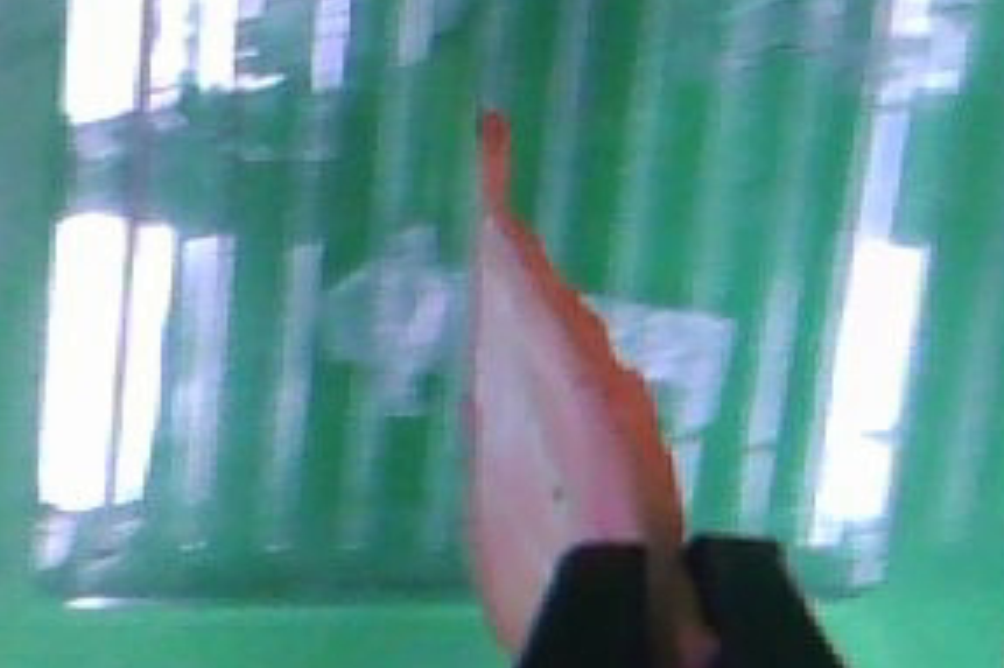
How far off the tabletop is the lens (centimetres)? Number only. 22.6
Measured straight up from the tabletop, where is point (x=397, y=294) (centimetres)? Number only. 0.0
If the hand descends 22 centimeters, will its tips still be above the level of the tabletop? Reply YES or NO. NO
